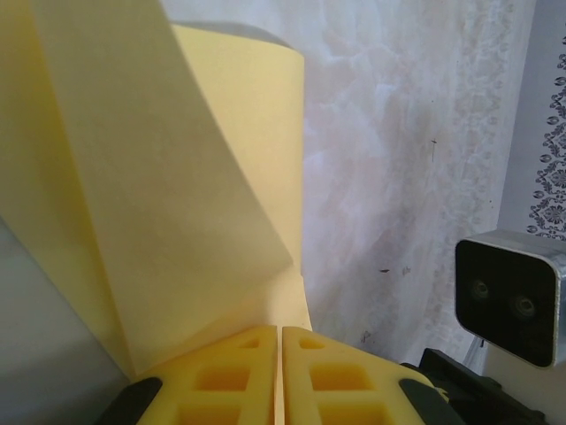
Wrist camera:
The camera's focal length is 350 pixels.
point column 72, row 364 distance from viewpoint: 0.06 m
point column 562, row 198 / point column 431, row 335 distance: 0.45 m
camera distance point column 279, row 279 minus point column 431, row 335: -0.19 m
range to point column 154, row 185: 0.06 m
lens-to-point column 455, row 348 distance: 0.41 m
